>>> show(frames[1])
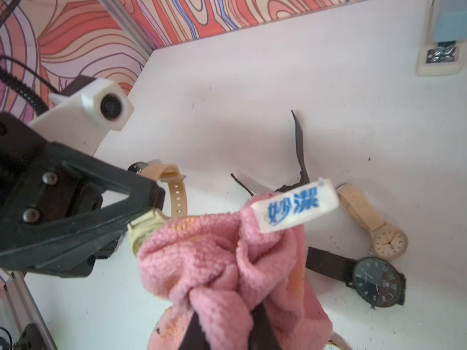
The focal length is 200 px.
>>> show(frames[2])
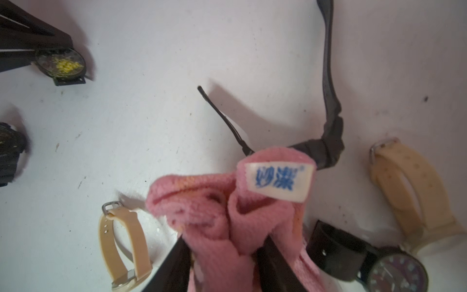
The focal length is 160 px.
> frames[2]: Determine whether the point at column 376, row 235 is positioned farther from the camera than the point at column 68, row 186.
no
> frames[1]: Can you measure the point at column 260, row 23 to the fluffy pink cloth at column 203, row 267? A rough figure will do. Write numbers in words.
fifty-five centimetres
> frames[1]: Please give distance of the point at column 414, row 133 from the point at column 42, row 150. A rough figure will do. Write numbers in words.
thirty-five centimetres
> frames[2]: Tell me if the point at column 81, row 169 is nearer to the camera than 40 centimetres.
yes
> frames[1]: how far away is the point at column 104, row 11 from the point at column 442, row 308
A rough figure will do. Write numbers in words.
eighty-eight centimetres
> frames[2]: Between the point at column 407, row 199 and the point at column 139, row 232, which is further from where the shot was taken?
the point at column 139, row 232
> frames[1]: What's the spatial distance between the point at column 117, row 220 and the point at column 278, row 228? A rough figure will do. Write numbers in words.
eight centimetres
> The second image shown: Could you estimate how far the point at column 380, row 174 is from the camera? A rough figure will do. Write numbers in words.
twelve centimetres
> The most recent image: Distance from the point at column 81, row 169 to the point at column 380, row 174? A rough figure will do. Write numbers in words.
twenty-nine centimetres
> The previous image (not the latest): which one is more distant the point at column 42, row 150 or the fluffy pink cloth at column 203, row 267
the point at column 42, row 150
